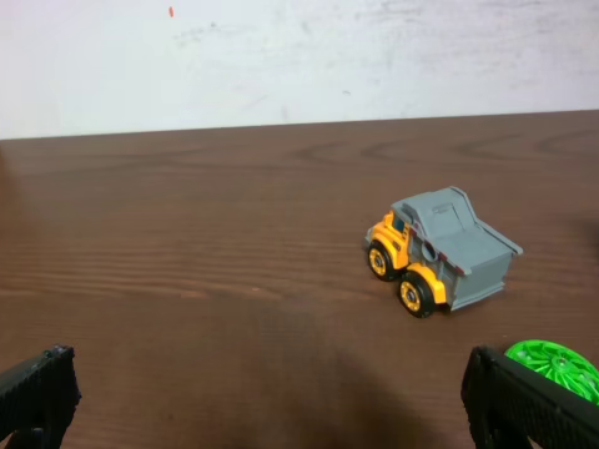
Numbering the items starting from the image's right edge, which gets number 1, the truck or the green disc?
the green disc

To make the green disc's bounding box enclose the truck as well, do you extend it on the left or right side?
left

If the gripper ignored the item closer to the image's top edge, which of the truck or the green disc would it pick?
the green disc

